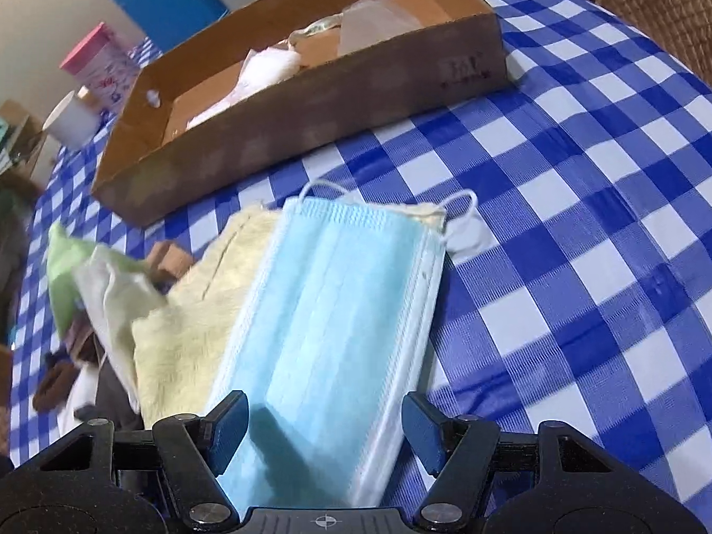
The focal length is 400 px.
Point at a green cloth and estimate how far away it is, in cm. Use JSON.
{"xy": [66, 252], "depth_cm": 21.3}
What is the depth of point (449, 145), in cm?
23.1
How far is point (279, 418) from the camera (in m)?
0.17
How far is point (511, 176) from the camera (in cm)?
20.5
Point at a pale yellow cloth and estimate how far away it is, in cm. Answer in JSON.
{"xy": [181, 343], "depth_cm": 19.5}
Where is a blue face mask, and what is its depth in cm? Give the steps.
Location: (330, 333)
Opposite edges: (230, 338), (413, 388)
Size in pixels = √((413 − 230)² + (388 − 338)²) = 190 px
True size ≈ 8.9 cm
Depth = focal length × true size ÷ size in pixels = 400 × 8.9 ÷ 190 = 18.7 cm
